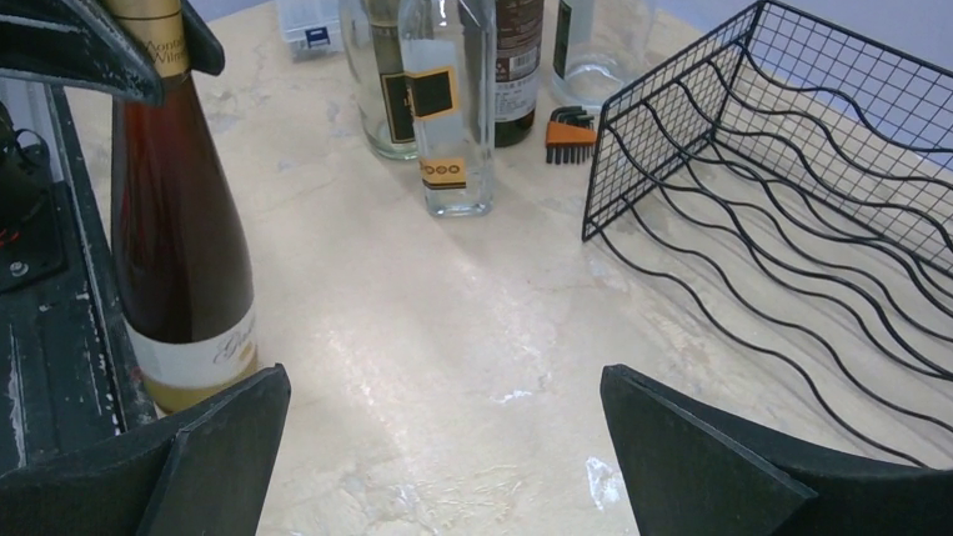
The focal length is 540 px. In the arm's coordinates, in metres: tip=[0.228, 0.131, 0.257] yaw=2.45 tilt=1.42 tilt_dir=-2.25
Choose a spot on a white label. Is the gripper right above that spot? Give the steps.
White label: pixel (202, 364)
Spot straight below the gripper: below the image
Error right in the image ~ -0.149 m
Error up in the image ~ 0.080 m
Image right, in the arm's axes = (cos(yaw), sin(yaw)) = (cos(2.45), sin(2.45)) = (-0.770, 0.638)
Image up, in the arm's axes = (-sin(yaw), cos(yaw)) = (-0.638, -0.770)
Move = error right * image right + error up * image up = -0.149 * (-0.770, 0.638) + 0.080 * (-0.638, -0.770) = (0.064, -0.157) m
Goal = tip + move = (0.228, 0.131) + (0.064, -0.157) = (0.292, -0.026) m
Length of the move = sqrt(0.064**2 + (-0.157)**2) = 0.170 m
Lined up (within 0.02 m)? 0.170 >= 0.02, so no
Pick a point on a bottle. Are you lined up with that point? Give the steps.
Bottle: pixel (180, 249)
Spot straight below the gripper: below the image
Error right in the image ~ -0.136 m
Error up in the image ~ 0.105 m
Image right, in the arm's axes = (cos(yaw), sin(yaw)) = (cos(2.45), sin(2.45)) = (-0.770, 0.638)
Image up, in the arm's axes = (-sin(yaw), cos(yaw)) = (-0.638, -0.770)
Move = error right * image right + error up * image up = -0.136 * (-0.770, 0.638) + 0.105 * (-0.638, -0.770) = (0.038, -0.168) m
Goal = tip + move = (0.228, 0.131) + (0.038, -0.168) = (0.266, -0.037) m
Length of the move = sqrt(0.038**2 + (-0.168)**2) = 0.172 m
Lined up (within 0.02 m)? 0.172 >= 0.02, so no
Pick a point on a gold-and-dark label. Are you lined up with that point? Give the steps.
Gold-and-dark label: pixel (441, 170)
Spot straight below the gripper: below the image
Error right in the image ~ -0.014 m
Error up in the image ~ 0.270 m
Image right, in the arm's axes = (cos(yaw), sin(yaw)) = (cos(2.45), sin(2.45)) = (-0.770, 0.638)
Image up, in the arm's axes = (-sin(yaw), cos(yaw)) = (-0.638, -0.770)
Move = error right * image right + error up * image up = -0.014 * (-0.770, 0.638) + 0.270 * (-0.638, -0.770) = (-0.161, -0.217) m
Goal = tip + move = (0.228, 0.131) + (-0.161, -0.217) = (0.067, -0.086) m
Length of the move = sqrt((-0.161)**2 + (-0.217)**2) = 0.270 m
Lined up (within 0.02 m)? 0.270 >= 0.02, so no
